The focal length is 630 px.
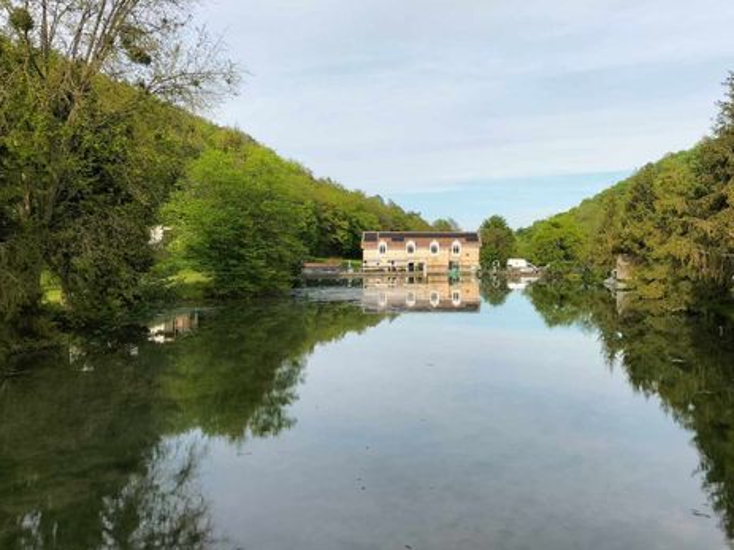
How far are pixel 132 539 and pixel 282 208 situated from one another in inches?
1461

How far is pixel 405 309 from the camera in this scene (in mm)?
36020

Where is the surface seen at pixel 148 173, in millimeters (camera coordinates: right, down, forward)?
(-7038, -3276, 20984)

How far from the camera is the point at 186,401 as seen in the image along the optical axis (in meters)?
13.3

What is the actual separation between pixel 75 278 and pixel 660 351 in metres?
18.4

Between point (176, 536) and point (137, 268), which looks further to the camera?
point (137, 268)

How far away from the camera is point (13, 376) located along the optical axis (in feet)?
50.4

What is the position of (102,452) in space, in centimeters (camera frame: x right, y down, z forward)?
(-405, 273, 999)

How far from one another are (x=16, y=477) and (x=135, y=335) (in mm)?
14750

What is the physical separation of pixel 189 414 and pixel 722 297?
32336 mm

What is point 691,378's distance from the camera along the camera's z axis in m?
16.0

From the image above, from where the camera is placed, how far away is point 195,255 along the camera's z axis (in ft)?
128

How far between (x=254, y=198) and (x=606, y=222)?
42.1 meters

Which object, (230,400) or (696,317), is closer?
(230,400)

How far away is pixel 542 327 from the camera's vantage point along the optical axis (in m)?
27.6

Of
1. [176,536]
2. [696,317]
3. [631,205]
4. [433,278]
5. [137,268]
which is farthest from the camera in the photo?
[433,278]

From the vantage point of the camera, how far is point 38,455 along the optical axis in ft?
32.1

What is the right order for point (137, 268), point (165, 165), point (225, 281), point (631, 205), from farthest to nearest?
point (631, 205) > point (225, 281) > point (137, 268) > point (165, 165)

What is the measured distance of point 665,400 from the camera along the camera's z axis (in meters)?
13.8

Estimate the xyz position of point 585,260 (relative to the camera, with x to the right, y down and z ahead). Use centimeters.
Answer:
(2680, -174, 7624)

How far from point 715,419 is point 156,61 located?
18.3 m

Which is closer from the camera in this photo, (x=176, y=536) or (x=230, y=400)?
(x=176, y=536)

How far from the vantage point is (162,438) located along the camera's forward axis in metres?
10.8
